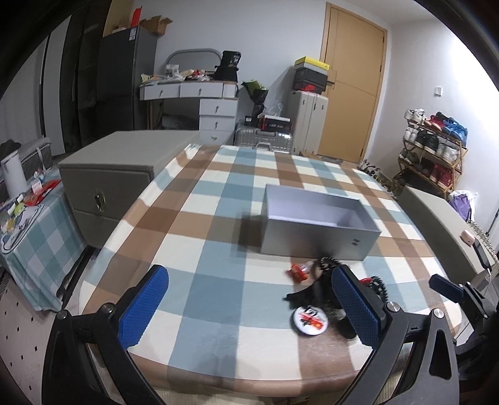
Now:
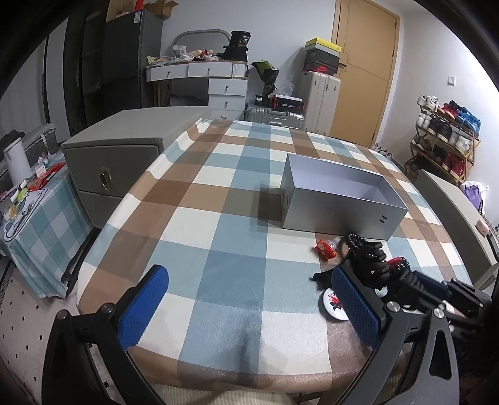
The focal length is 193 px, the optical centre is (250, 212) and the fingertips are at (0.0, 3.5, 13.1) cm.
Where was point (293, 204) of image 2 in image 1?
[268, 233]
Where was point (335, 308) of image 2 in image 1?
[304, 324]
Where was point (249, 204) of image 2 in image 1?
[231, 231]
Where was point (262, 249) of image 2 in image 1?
[240, 272]
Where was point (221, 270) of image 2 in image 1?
[204, 291]
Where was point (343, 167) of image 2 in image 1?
[319, 195]
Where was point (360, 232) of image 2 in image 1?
[334, 255]
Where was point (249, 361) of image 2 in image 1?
[227, 368]
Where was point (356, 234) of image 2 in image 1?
[329, 256]
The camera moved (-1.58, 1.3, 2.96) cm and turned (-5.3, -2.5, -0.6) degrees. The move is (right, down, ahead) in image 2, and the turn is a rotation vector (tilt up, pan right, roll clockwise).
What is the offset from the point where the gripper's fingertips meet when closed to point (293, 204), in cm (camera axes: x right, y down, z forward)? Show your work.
Match in image 1: (268, 233)
Lens distortion: small
Corrected for the turn = (268, 233) rotated by (5.3, 2.5, 0.6) degrees = (276, 215)
Parallax in x = 276 - 293 = -17 px
Pixels from centre = 276 - 250 = 26 px
Depth = (focal length * move right - pixels from centre * move ahead) / parallax = (193 * (-1.58) - 26 * 2.96) / (-17) = (-304.94 - 76.96) / (-17) = -381.9 / (-17) = 22.5 cm
Right of the camera = (x - centre x) * depth / focal length = (293 - 250) * 22.5 / 193 = 5.0 cm
Down from the camera = (y - centre y) * depth / focal length = (204 - 212) * 22.5 / 193 = -0.9 cm
Offset = (right, down, depth) - fingertips = (5.0, -0.9, 22.5) - (0.0, 3.5, 13.1) = (5.0, -4.4, 9.4) cm
Would closing now pinch that exact spot? no
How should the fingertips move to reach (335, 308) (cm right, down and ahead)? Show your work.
Match in image 1: (304, 324)
Lens distortion: too large to triangulate
Depth ~ 15.7 cm
Right of the camera ~ 8.3 cm
Down from the camera ~ 9.3 cm
Offset = (right, down, depth) - fingertips = (8.3, 9.3, 15.7) - (0.0, 3.5, 13.1) = (8.3, 5.8, 2.6) cm
Would closing now pinch that exact spot? no
